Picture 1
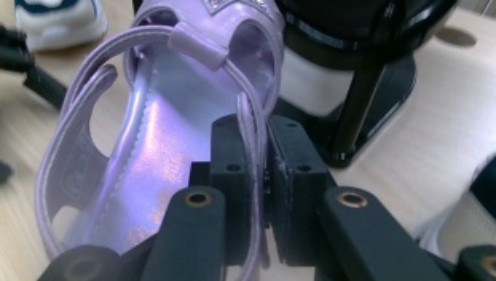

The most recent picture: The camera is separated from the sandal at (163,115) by 14cm.
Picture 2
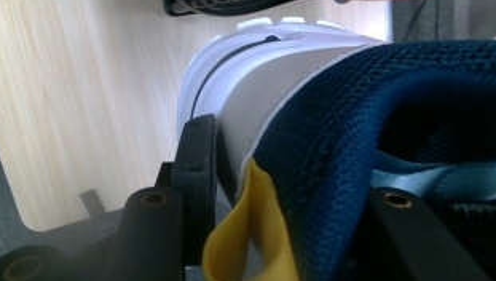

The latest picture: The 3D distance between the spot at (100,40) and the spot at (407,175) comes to 41cm.
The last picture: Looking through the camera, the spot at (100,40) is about 41cm away.
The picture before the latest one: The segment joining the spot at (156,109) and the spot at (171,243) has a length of 9cm.
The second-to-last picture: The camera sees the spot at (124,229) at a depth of 12cm.
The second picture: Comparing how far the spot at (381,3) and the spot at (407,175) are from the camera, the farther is the spot at (381,3).
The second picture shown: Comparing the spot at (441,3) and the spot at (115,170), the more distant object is the spot at (441,3).
